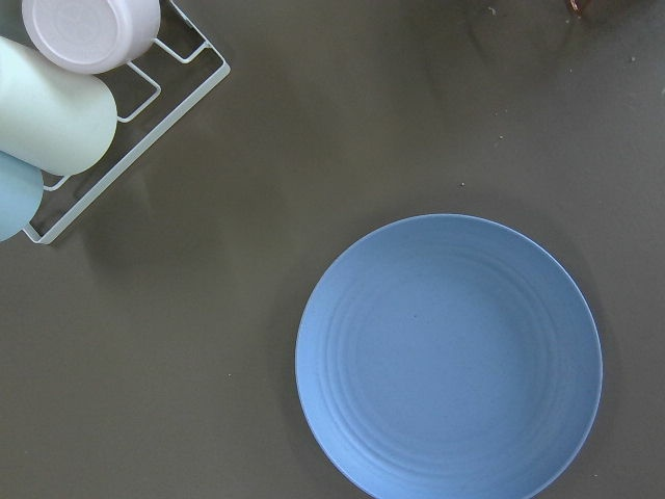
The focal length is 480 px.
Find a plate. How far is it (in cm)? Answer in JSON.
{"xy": [449, 361], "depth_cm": 38.6}
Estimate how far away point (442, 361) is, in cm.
38.6
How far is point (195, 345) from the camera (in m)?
0.410
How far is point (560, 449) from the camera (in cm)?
36.3
